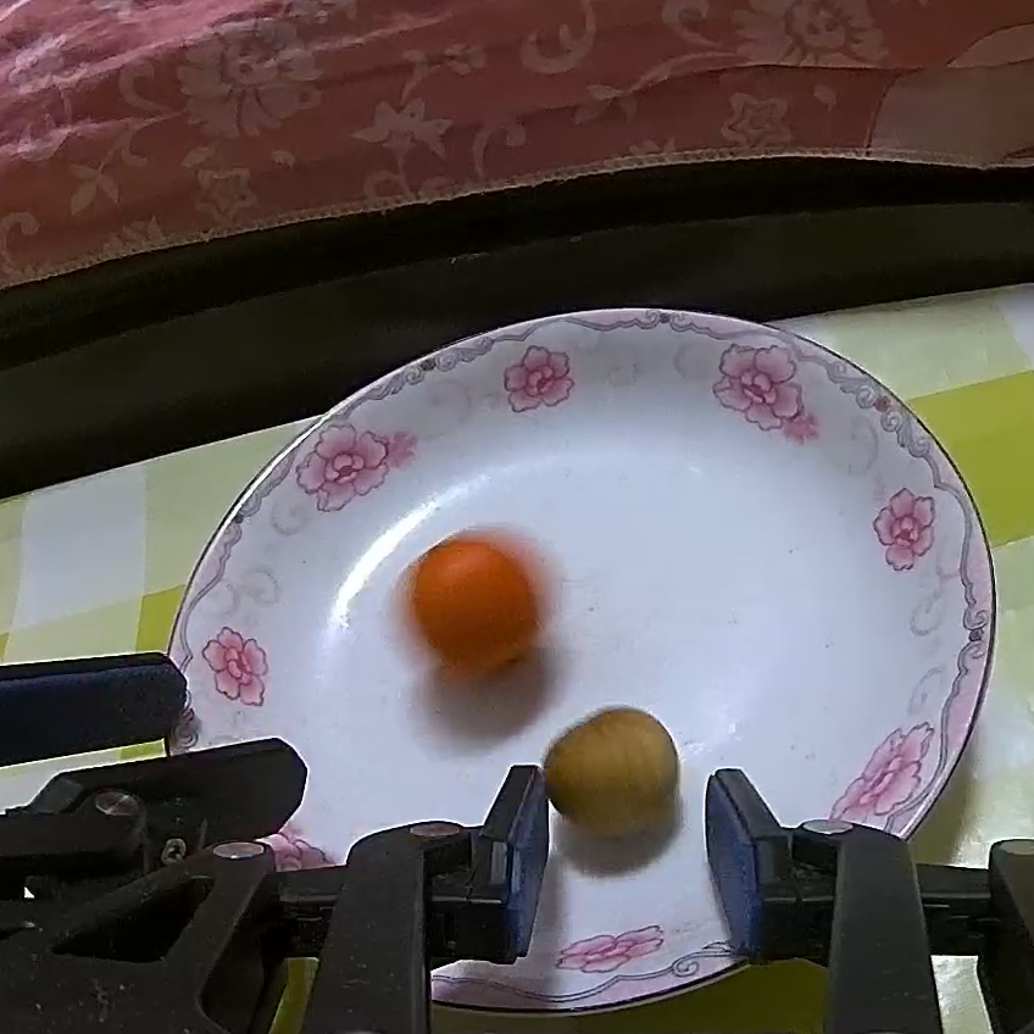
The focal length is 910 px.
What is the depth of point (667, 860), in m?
0.170
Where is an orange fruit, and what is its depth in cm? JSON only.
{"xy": [478, 605], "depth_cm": 19.4}
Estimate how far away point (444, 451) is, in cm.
25.1
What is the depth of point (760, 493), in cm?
22.8
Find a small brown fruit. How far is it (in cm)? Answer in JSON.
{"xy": [612, 767], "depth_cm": 14.3}
